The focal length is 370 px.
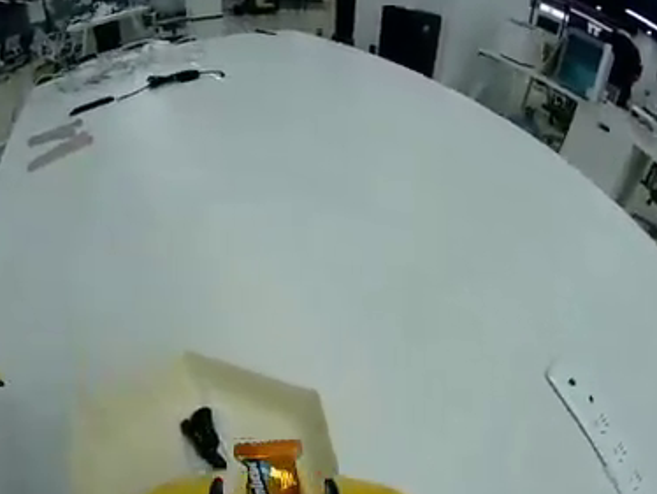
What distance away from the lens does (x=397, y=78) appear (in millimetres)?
1004

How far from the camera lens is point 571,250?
0.497 m

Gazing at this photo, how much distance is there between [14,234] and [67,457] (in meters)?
0.369

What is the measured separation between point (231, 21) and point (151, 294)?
235.61 inches

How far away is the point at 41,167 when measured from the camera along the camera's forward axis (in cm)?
53.9

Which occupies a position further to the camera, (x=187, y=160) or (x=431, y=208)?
(x=187, y=160)

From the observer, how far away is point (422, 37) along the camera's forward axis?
225.1 centimetres

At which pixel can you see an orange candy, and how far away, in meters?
(267,480), 0.107 meters

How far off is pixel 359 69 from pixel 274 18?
17.236ft

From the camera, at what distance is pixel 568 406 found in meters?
0.301

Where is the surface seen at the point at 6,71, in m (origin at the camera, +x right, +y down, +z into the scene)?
(-5.338, -3.542, 4.114)

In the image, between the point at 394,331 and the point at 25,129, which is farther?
the point at 25,129

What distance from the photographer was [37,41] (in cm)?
389.3

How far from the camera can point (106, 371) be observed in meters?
0.275

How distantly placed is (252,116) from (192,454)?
0.612 meters

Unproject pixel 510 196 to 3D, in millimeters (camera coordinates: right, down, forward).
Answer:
(310, -97, 576)

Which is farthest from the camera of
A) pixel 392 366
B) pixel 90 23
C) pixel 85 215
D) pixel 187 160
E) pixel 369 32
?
pixel 90 23

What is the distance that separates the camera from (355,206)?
1.596ft
